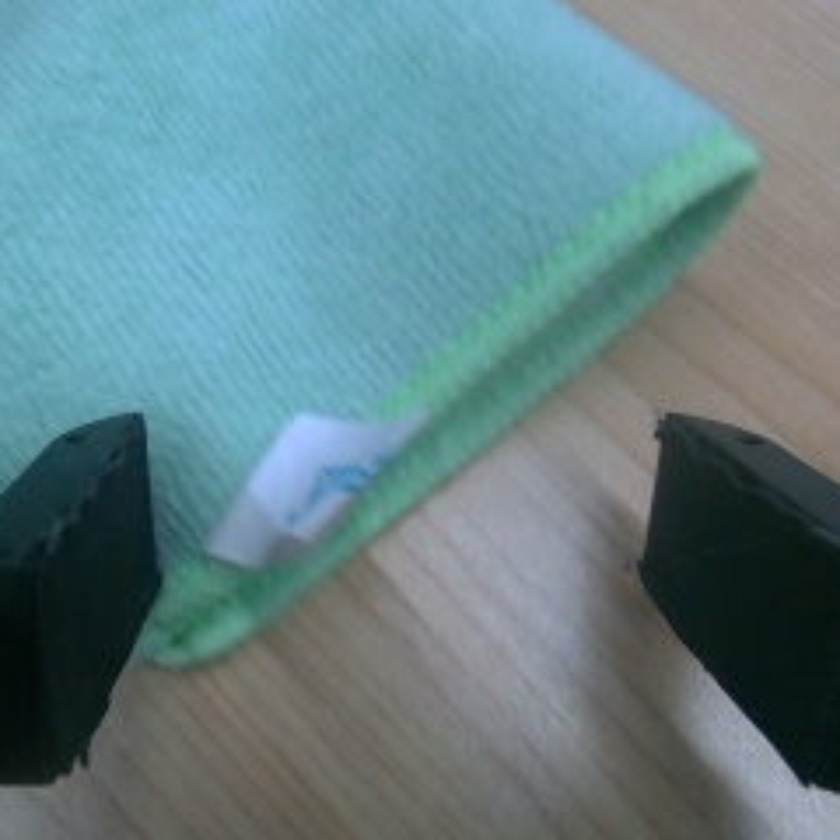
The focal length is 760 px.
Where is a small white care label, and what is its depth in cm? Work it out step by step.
Pixel: (327, 456)
Edge pixels: (273, 446), (344, 509)
Span in pixels = √((344 − 273)² + (509 − 446)²) = 95 px
Real span ≈ 1.3 cm
Depth = focal length × real span ÷ span in pixels = 760 × 1.3 ÷ 95 = 10.4 cm
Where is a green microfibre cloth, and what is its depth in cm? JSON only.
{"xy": [225, 218], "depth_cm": 11.8}
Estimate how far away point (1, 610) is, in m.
0.063
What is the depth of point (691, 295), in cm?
12.8
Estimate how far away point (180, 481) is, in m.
0.097
